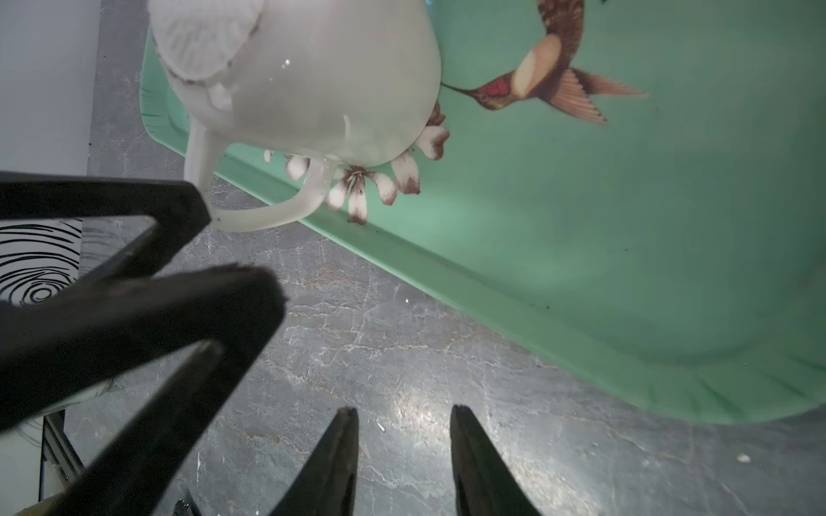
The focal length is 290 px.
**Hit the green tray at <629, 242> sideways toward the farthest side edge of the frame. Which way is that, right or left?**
left

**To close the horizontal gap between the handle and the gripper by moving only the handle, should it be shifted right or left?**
right

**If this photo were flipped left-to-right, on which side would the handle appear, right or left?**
right

